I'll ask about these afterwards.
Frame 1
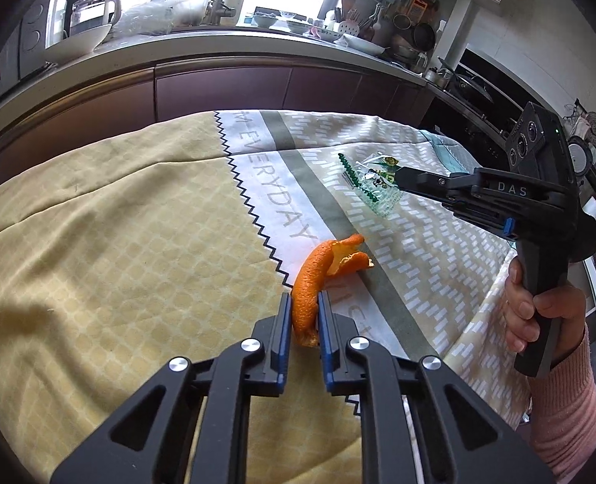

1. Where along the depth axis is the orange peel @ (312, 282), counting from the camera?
12.4 centimeters
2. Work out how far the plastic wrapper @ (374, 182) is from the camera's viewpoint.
17.8 centimeters
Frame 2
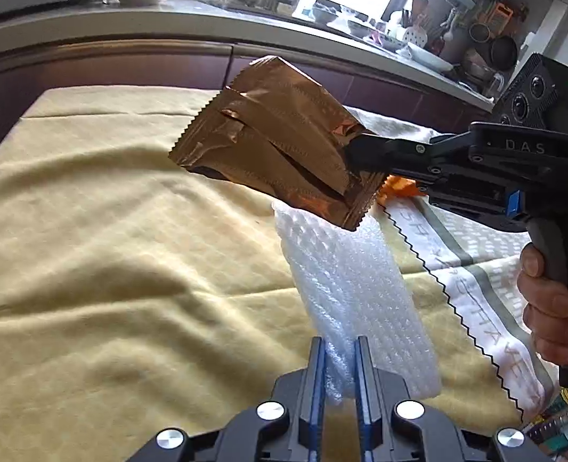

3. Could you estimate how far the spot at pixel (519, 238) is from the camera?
36.7 centimeters
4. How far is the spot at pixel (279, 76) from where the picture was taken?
17.9 centimeters
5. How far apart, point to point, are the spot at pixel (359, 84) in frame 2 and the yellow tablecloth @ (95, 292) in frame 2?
81.5 centimeters
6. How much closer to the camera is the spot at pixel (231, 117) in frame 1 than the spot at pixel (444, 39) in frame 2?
121.3 centimeters
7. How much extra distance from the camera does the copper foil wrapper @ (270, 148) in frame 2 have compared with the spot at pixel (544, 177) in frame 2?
5.3 centimeters
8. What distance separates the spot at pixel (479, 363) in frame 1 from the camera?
13.2 centimeters
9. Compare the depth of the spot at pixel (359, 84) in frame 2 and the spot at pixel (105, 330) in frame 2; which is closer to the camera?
The spot at pixel (105, 330) in frame 2
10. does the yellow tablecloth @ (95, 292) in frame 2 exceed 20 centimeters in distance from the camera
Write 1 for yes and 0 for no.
0
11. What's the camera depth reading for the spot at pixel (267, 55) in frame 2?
60.1 centimeters
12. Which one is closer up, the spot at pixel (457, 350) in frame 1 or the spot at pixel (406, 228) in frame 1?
The spot at pixel (457, 350) in frame 1
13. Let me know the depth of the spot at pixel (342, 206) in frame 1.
19.8 centimeters
